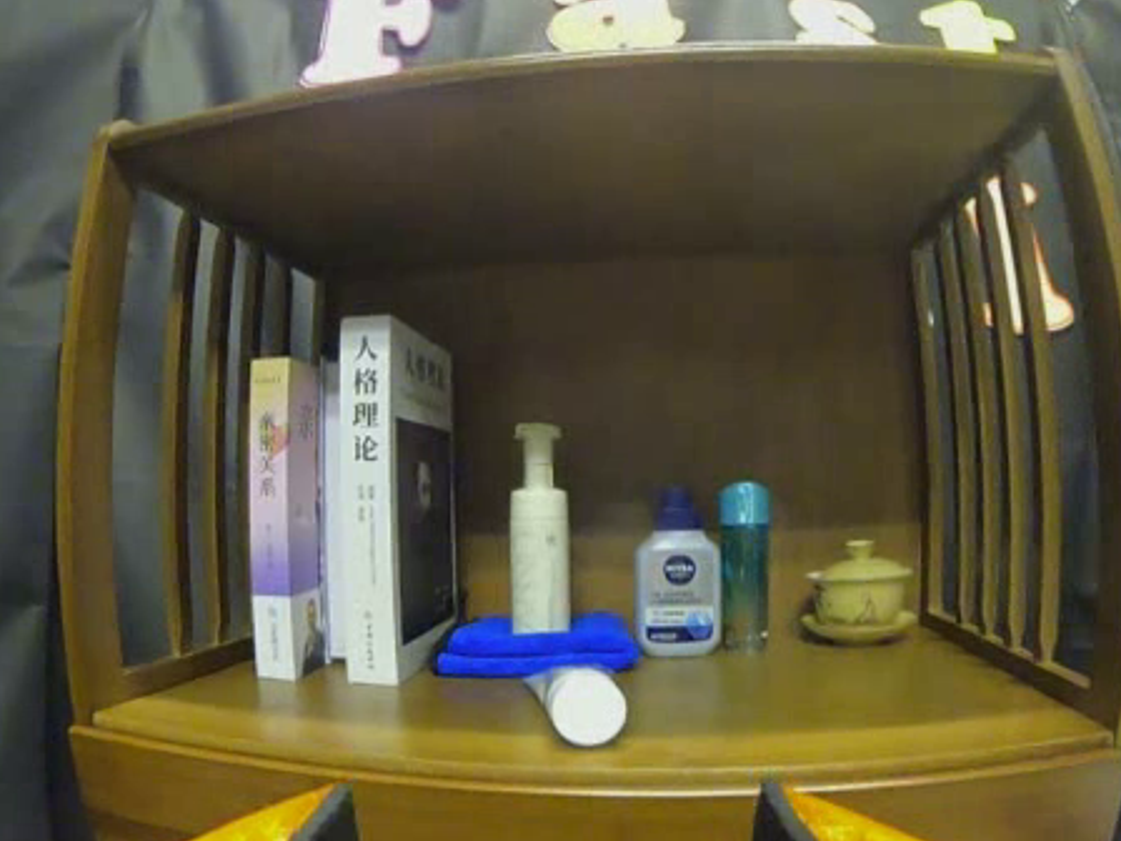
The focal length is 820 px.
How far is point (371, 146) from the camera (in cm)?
45.7
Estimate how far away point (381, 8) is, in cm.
129.9
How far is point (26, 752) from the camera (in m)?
0.77
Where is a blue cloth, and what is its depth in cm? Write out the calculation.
Location: (491, 652)
Opposite edges: (443, 649), (633, 641)
Size in pixels = √((633 − 443)² + (649 − 641)²) = 190 px
True size ≈ 12.8 cm
Depth = focal length × true size ÷ size in pixels = 820 × 12.8 ÷ 190 = 55.2 cm
